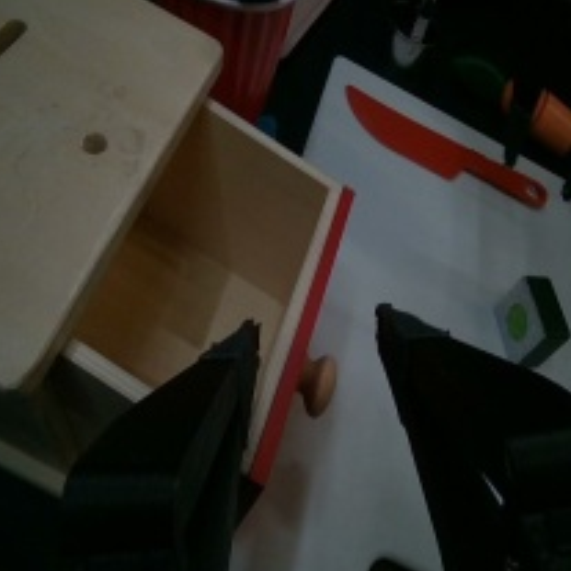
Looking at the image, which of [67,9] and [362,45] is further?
[362,45]

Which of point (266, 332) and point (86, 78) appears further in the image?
point (266, 332)

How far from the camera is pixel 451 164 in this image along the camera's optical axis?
1.134ft

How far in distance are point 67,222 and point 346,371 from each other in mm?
162

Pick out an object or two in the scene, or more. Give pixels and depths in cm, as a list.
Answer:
- wooden box (81, 172): 14.4 cm
- red toy knife (439, 144): 35.3 cm

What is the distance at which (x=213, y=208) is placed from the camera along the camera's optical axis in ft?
0.733

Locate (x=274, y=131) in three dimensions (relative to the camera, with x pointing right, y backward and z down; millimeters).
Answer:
(-8, -318, -87)

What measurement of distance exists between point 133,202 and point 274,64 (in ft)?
0.468

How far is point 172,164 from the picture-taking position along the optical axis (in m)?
0.215

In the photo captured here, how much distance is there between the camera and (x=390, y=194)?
31.7 cm

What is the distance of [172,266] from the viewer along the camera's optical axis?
24.3 cm

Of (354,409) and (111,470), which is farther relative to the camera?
(354,409)

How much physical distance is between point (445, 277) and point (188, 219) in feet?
0.583

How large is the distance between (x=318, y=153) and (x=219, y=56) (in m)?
0.143

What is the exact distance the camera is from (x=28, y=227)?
0.435 feet

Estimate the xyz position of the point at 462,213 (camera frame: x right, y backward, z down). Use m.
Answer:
(0.139, -0.326, -0.042)

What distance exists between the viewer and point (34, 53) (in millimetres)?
160

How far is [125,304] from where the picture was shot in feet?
0.747
